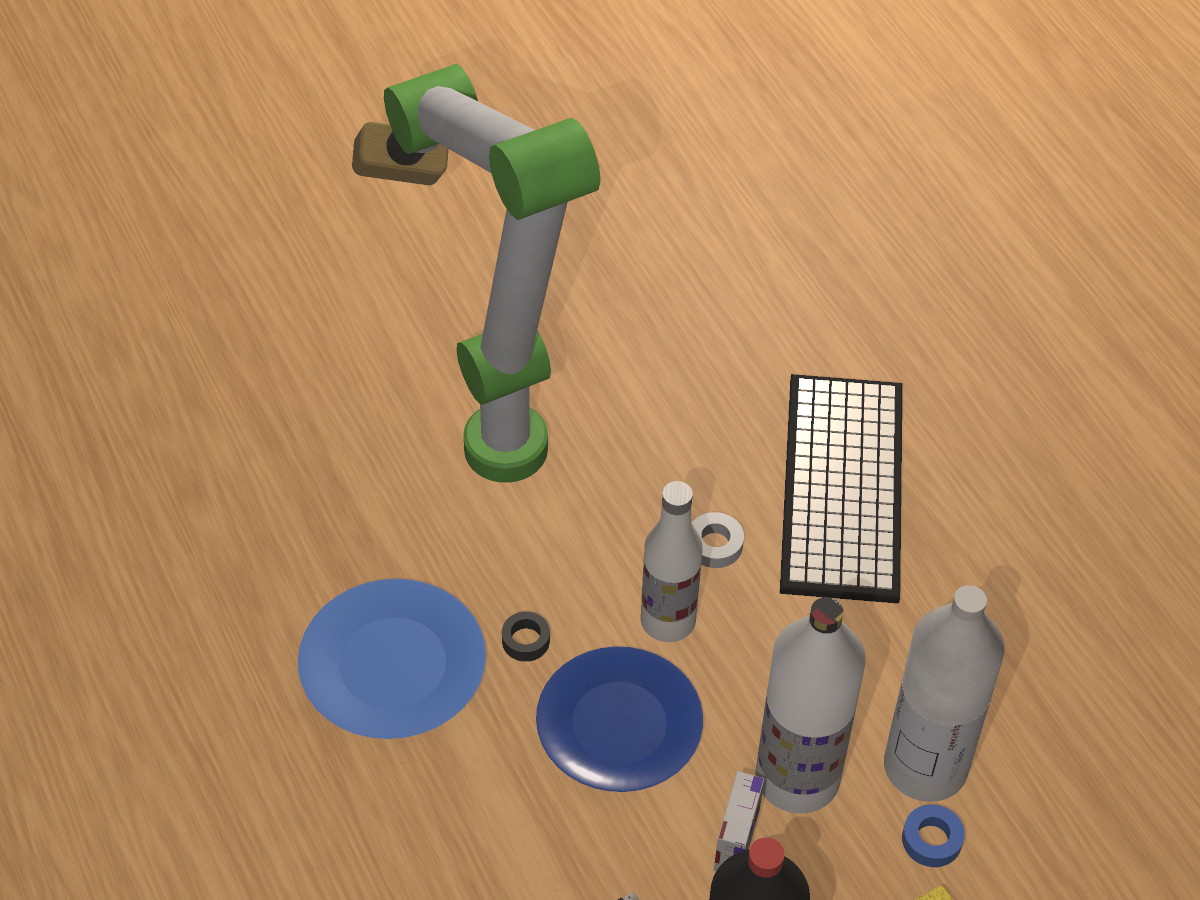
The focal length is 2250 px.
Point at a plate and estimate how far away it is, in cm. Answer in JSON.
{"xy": [391, 658], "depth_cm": 239.3}
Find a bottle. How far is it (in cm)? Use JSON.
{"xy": [944, 698], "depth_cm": 214.5}
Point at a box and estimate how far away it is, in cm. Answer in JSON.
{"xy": [739, 817], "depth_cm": 221.3}
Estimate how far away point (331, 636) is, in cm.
240.1
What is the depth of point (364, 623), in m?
2.418
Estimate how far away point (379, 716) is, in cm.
234.4
